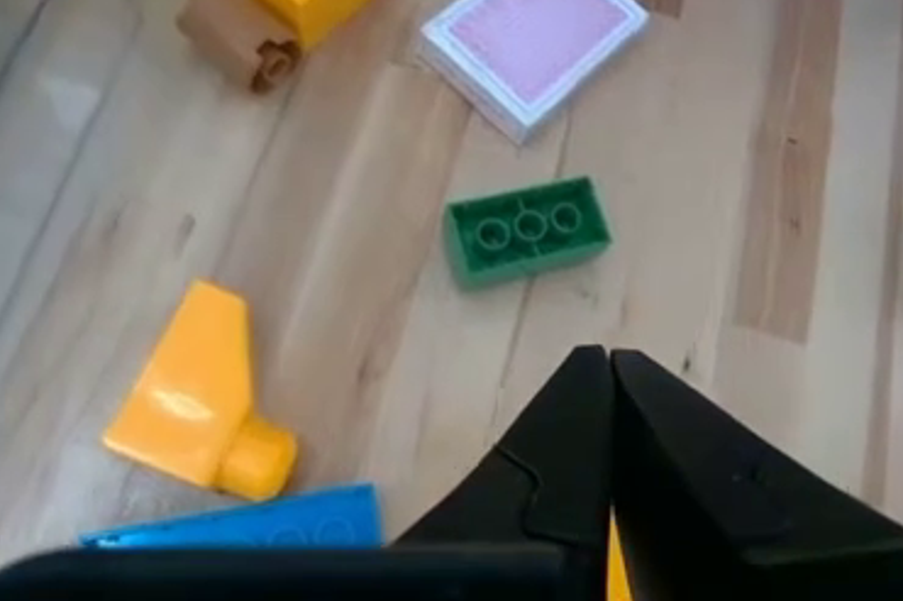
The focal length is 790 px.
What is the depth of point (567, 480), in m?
0.067
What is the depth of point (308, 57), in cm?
35.2
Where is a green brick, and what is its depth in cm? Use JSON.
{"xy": [528, 230], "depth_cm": 33.2}
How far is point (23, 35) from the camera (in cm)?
32.5
